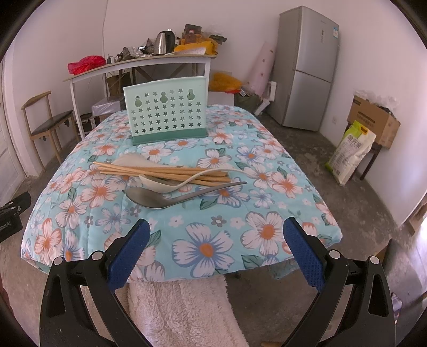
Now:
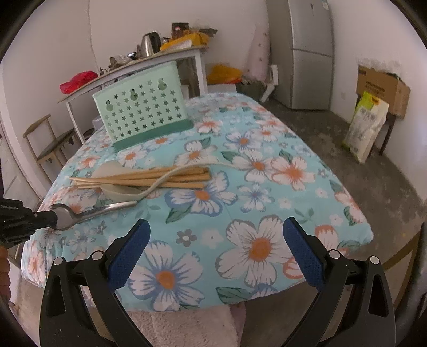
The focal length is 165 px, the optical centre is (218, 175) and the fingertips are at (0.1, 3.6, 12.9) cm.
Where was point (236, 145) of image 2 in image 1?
[245, 158]
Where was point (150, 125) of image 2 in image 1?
[172, 127]
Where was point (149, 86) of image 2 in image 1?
[179, 94]
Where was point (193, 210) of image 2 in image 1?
[219, 202]
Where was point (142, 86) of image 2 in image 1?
[173, 92]
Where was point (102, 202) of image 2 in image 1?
[133, 189]
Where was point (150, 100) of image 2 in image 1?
[177, 106]
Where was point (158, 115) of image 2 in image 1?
[181, 120]
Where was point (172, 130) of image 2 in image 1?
[191, 136]
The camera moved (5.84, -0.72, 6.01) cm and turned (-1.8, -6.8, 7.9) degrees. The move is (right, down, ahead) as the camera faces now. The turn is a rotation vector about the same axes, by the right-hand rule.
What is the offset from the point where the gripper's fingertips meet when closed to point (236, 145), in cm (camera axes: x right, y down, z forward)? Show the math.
Same point in image 1: (245, 158)
Lens distortion: small
With the camera's turn undone = (245, 158) rotated by (1.8, 6.8, -7.9) degrees = (263, 147)
Shift in x = 263 - 236 = 27 px
Pixels from centre = 263 - 218 = 45 px
Depth = (focal length * move right - pixels from centre * move ahead) / shift = (165 * 5.84 - 45 * 6.01) / 27 = (963.6 - 270.45) / 27 = 693.15 / 27 = 25.7 cm
Right of the camera = (x - centre x) * depth / focal length = (236 - 218) * 25.7 / 165 = 2.8 cm
Down from the camera = (y - centre y) * depth / focal length = (145 - 175) * 25.7 / 165 = -4.7 cm
Offset = (right, down, depth) - fingertips = (2.8, -4.7, 25.7) - (0.1, 3.6, 12.9) = (2.7, -8.3, 12.8) cm
If I closed now, would that point be between the fingertips? no
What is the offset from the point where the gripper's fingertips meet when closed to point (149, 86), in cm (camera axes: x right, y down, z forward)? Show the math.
Same point in image 1: (179, 94)
Lens distortion: too large to triangulate
Depth by eye ≈ 24.3 cm
Right of the camera ≈ -12.2 cm
Down from the camera ≈ -15.8 cm
Offset = (right, down, depth) - fingertips = (-12.2, -15.8, 24.3) - (0.1, 3.6, 12.9) = (-12.3, -19.4, 11.4) cm
If I closed now, would that point be between the fingertips? no
